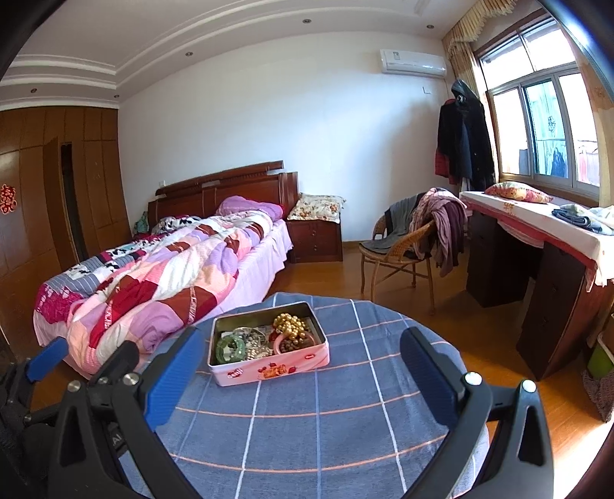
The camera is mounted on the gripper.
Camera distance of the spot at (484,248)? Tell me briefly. Depth: 3.9 ft.
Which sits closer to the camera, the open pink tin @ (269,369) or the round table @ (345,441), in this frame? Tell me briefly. The closer one is the round table.
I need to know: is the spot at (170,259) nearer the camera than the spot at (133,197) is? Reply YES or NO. YES
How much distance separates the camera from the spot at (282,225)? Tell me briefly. 7.2 ft.
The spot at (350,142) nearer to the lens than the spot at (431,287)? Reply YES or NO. NO
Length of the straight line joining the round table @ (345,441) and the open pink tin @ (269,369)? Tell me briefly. About 0.5 ft, straight-line.
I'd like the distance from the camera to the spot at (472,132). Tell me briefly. Depth: 4.7 ft.
